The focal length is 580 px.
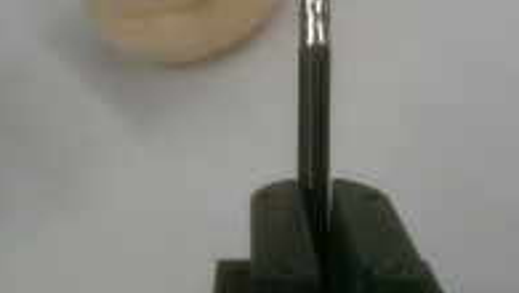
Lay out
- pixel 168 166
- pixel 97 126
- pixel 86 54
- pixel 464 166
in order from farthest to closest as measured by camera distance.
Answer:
pixel 86 54
pixel 97 126
pixel 168 166
pixel 464 166

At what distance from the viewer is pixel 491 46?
0.850 ft

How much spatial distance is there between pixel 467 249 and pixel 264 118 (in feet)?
0.334

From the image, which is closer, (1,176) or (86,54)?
(1,176)

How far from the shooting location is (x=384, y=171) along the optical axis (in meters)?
0.234

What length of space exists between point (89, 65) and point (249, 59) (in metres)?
0.083

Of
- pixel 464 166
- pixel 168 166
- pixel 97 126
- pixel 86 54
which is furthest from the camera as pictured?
pixel 86 54

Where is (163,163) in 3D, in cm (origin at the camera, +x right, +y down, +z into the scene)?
(-4.2, 0.8, 25.6)

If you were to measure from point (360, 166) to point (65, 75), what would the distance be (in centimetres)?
15.8

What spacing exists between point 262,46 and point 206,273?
0.382 ft

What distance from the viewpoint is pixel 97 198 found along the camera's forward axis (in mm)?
252

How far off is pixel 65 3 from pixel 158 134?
0.114 m

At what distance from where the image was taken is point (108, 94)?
11.20 inches

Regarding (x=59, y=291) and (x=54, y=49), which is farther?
(x=54, y=49)

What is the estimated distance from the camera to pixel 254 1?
27.9 centimetres

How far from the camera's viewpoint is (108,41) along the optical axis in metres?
0.303

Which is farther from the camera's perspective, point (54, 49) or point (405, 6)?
point (54, 49)

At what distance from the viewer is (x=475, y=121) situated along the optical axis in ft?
0.786

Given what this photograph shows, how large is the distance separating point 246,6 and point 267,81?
37 mm

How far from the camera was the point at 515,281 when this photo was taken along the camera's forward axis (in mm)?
200

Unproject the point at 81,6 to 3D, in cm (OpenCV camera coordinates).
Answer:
(-9.8, -7.6, 32.3)

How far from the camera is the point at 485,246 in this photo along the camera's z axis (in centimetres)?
20.9

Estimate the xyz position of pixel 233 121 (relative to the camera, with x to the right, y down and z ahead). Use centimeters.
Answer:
(-1.2, -1.1, 26.2)
